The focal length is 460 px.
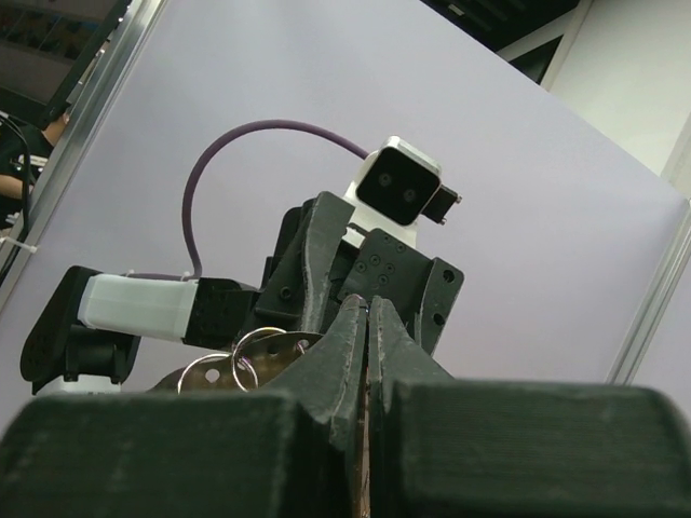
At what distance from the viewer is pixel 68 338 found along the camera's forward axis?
1.567 feet

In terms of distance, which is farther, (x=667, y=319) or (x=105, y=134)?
(x=667, y=319)

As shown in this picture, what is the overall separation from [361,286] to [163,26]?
56.7 centimetres

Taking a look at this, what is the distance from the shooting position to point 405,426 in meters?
0.033

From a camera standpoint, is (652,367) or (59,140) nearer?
(59,140)

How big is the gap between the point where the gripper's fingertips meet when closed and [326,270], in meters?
0.079

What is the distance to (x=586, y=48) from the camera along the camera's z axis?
193.6cm

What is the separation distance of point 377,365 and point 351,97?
677 millimetres

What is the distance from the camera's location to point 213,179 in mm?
678

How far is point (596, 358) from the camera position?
34.96 inches

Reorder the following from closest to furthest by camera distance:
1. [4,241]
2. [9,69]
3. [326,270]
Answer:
[326,270], [9,69], [4,241]

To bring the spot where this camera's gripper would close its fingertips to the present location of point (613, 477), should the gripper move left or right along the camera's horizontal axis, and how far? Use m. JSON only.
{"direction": "right", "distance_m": 0.016}

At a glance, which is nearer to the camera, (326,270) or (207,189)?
(326,270)

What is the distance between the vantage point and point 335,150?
28.13 inches

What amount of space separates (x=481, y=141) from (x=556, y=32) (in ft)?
6.571

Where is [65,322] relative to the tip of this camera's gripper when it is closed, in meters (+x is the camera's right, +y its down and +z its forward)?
(-0.283, 0.046, 0.329)

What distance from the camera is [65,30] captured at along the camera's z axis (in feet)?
1.680

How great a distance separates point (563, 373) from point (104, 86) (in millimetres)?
900

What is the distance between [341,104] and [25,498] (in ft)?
2.374

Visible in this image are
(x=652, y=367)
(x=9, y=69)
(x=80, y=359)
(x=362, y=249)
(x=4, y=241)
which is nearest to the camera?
(x=362, y=249)

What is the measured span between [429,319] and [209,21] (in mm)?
598

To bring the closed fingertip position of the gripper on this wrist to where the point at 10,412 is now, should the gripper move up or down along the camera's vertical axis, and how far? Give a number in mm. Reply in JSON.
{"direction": "down", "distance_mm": 191}

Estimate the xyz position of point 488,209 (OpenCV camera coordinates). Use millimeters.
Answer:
(249, -85, 791)

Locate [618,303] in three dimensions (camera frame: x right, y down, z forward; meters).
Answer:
(0.539, 0.088, 0.886)

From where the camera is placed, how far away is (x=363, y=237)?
271 millimetres

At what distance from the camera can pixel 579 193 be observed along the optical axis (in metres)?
0.833

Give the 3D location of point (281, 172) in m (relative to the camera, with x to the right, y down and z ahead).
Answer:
(-0.095, -0.130, 0.700)
